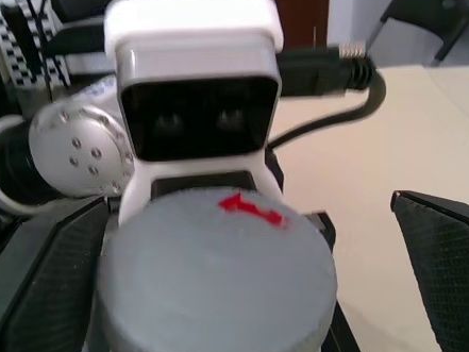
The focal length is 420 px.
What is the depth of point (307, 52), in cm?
11.8
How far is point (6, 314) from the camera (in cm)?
5.6
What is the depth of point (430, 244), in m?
0.085
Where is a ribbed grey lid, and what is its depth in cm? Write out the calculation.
Pixel: (218, 296)
Edges: (99, 291), (335, 291)
Apparent size = 335 − 99 = 236 px
Actual size ≈ 4.2 cm
Depth = focal length × actual size ÷ apparent size = 420 × 4.2 ÷ 236 = 7.5 cm
